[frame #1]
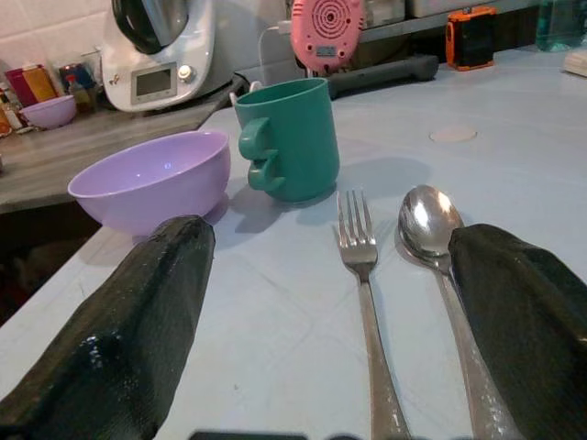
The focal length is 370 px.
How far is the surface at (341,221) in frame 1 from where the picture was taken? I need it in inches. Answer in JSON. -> {"estimate_in": 10.7}
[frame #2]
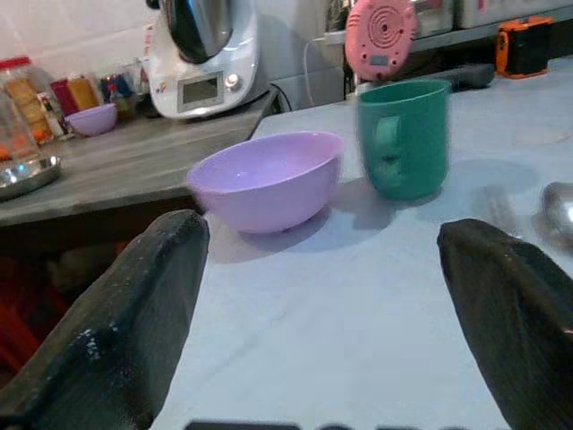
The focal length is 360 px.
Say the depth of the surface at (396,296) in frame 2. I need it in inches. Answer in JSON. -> {"estimate_in": 9.0}
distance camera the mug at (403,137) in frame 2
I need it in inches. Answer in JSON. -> {"estimate_in": 11.2}
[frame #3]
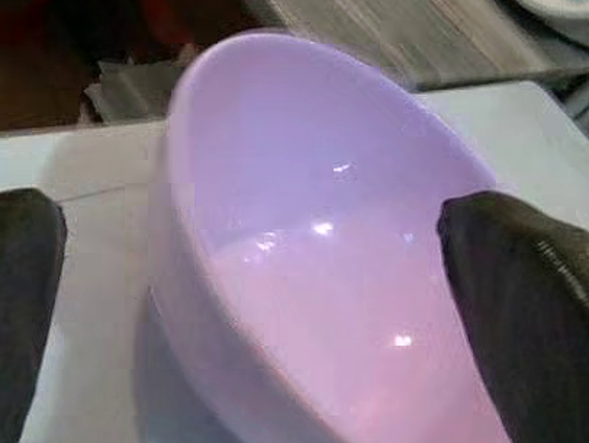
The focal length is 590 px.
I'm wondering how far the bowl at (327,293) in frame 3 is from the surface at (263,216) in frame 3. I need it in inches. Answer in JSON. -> {"estimate_in": 1.4}
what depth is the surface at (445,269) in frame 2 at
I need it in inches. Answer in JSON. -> {"estimate_in": 3.9}
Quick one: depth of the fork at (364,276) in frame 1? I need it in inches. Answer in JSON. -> {"estimate_in": 8.8}
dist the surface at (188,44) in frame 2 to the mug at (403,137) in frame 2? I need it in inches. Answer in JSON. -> {"estimate_in": 28.4}
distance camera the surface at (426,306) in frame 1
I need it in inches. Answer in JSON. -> {"estimate_in": 7.7}
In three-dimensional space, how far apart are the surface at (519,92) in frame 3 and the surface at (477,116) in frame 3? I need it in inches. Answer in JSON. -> {"estimate_in": 3.8}
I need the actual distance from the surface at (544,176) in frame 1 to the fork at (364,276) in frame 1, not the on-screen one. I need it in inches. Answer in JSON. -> {"estimate_in": 6.7}
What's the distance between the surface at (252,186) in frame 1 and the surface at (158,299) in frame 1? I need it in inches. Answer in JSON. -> {"estimate_in": 8.5}
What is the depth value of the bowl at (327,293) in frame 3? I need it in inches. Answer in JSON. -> {"estimate_in": 8.3}
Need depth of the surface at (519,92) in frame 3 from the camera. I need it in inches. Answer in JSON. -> {"estimate_in": 18.2}
